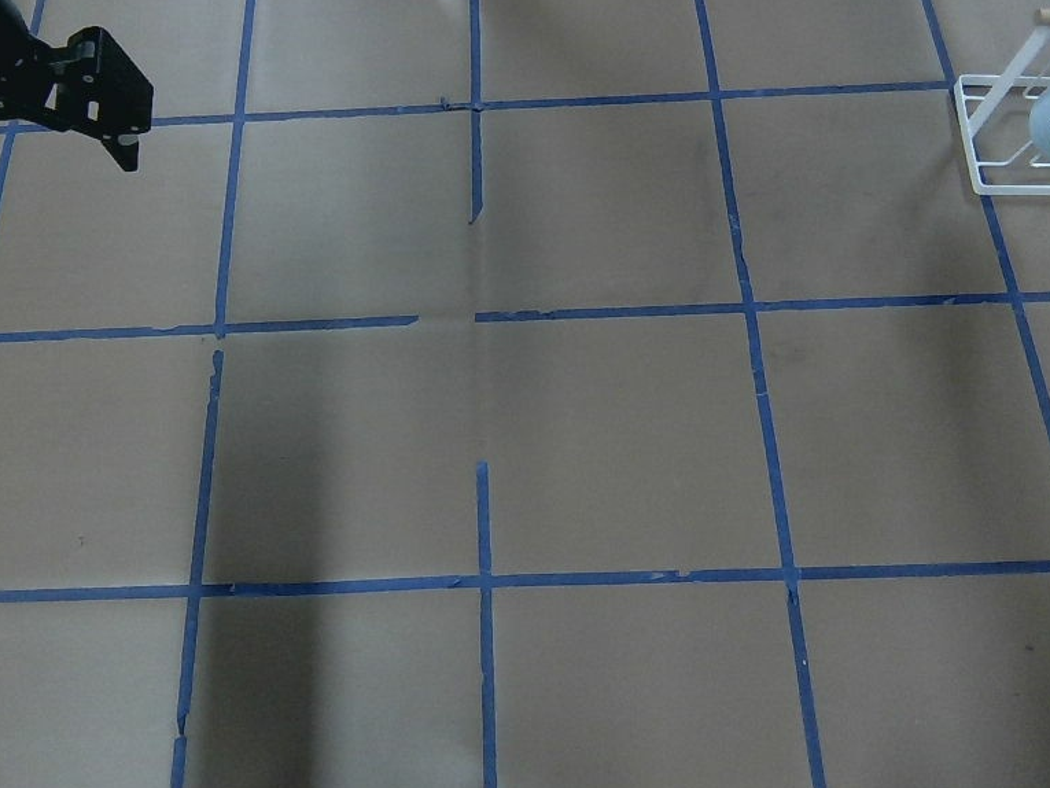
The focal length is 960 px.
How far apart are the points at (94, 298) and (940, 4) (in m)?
0.906
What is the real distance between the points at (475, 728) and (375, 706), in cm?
8.0
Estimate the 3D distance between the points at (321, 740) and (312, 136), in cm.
57.1
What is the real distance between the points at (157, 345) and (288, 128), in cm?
26.2
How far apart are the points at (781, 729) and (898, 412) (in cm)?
28.7
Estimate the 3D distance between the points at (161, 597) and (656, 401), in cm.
45.2
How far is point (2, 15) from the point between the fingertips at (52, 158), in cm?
13.8
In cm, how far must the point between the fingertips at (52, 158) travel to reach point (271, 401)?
34.8
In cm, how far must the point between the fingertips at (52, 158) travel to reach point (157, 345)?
35.4
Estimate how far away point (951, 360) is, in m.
0.842
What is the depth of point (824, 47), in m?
0.989
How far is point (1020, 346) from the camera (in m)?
0.842
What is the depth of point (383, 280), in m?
0.906
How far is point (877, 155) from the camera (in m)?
0.933
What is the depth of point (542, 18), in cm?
103.1
